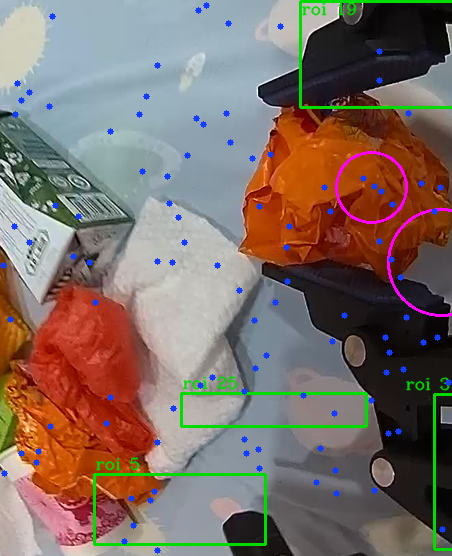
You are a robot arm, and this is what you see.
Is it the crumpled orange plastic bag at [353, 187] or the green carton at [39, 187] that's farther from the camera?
the green carton
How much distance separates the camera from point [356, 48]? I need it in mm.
73mm
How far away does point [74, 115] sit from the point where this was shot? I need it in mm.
205mm
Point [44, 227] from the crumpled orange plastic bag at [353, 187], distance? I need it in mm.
132mm
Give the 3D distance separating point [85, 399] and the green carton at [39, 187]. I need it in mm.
98mm
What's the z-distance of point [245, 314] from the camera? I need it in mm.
179mm
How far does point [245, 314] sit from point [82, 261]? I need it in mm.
77mm
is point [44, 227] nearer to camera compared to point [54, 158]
yes
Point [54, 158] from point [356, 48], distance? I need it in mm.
169mm
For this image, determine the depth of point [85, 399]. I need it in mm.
180mm
